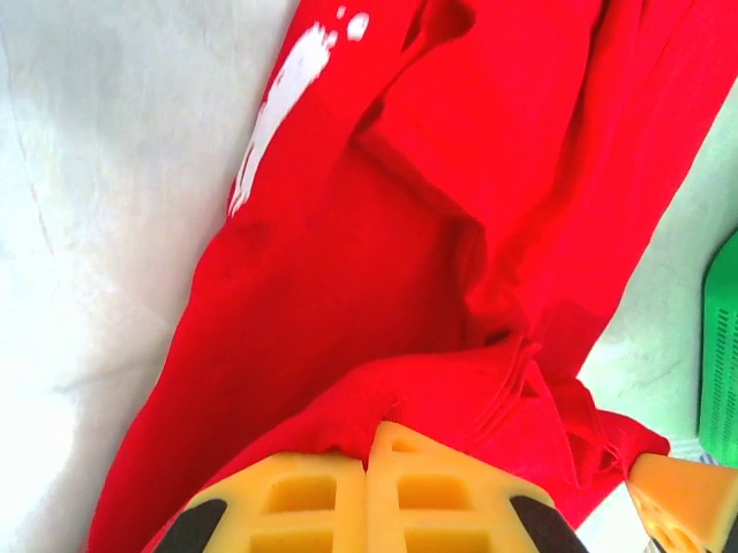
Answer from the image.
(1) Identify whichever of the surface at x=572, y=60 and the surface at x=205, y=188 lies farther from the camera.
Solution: the surface at x=572, y=60
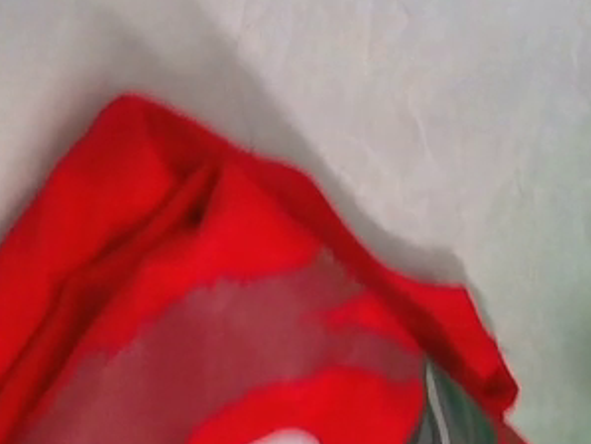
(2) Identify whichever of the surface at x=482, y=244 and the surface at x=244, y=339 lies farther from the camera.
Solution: the surface at x=482, y=244
